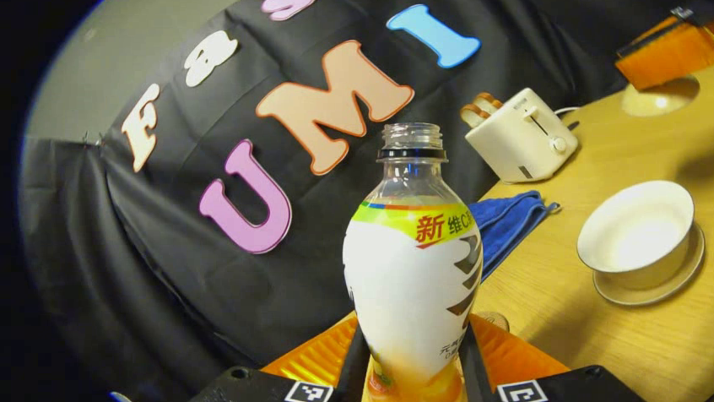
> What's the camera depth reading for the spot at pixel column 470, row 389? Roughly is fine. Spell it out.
Seven centimetres
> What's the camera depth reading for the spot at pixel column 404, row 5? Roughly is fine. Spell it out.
Sixty-eight centimetres
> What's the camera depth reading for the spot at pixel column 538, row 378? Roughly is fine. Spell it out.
Five centimetres
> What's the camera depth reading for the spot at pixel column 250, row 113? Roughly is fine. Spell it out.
Seventy-four centimetres
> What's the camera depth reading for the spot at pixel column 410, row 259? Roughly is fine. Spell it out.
Nine centimetres
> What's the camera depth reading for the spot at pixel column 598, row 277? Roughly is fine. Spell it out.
Fourteen centimetres
